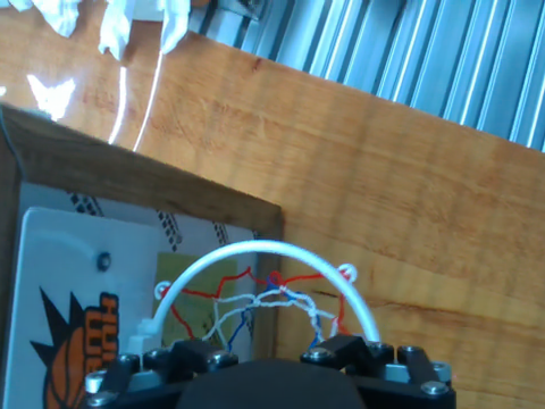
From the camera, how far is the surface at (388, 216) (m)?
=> 0.551 meters
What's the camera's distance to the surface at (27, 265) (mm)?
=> 233 millimeters
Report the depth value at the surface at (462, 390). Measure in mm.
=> 536 millimeters
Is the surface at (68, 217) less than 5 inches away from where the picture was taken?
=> nope
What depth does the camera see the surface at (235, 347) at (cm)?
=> 46.4 centimeters
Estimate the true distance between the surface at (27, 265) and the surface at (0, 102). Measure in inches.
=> 2.8 inches
